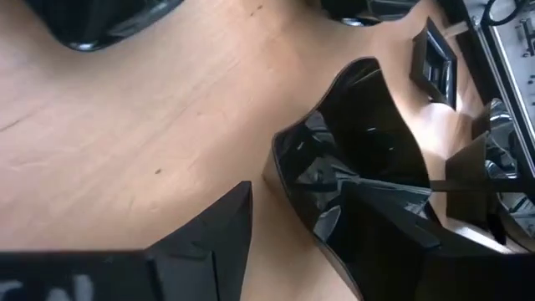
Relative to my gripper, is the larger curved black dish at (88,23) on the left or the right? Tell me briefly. Left, judging by the image.
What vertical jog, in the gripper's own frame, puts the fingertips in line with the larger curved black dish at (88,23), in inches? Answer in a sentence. It's 2.4in up.
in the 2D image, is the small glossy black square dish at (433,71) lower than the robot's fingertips No.
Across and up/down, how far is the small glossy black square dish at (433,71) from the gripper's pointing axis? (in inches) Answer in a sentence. The alignment correction needed for the small glossy black square dish at (433,71) in the gripper's own frame is 5.3in to the right and 1.5in up.
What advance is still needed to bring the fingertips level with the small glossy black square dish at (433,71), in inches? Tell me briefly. Something like 6.0in.
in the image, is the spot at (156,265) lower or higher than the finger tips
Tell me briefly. In the image, the spot at (156,265) appears lower than the finger tips.
